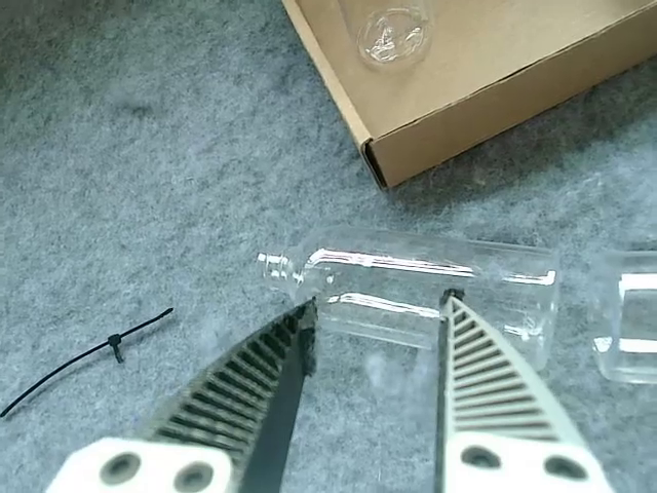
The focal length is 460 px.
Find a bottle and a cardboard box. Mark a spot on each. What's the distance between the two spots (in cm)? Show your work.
Bottle: at (377, 282), depth ≈ 19.2 cm
Cardboard box: at (505, 59), depth ≈ 21.1 cm
Difference across the image ≈ 11.7 cm
Depth difference = 21.1 - 19.2 = 1.9 cm
Straight-line distance = sqrt(difference across the image^2 + depth difference^2) = sqrt(11.7^2 + 1.9^2) = 11.9 cm
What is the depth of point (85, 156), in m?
0.28
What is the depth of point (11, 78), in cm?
32.5
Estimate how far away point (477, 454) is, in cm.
7.5
